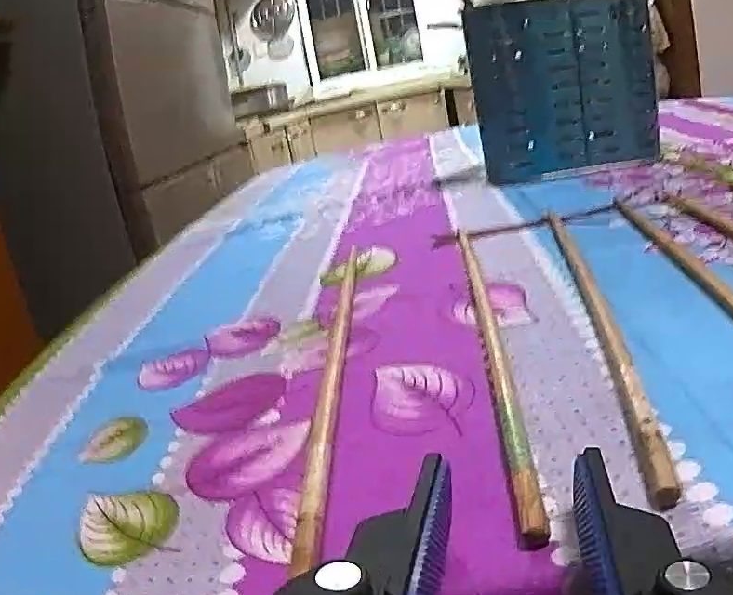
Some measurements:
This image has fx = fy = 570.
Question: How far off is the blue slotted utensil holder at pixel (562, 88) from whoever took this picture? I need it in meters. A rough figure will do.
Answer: 0.39 m.

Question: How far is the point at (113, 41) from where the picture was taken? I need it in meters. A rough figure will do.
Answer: 0.83 m.

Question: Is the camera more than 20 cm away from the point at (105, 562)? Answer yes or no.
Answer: No.

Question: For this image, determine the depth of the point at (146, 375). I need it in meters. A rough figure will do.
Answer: 0.26 m.

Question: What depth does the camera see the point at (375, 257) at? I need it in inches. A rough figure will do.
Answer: 13 in.

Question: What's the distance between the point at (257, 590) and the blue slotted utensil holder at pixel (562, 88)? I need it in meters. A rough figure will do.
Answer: 0.38 m.

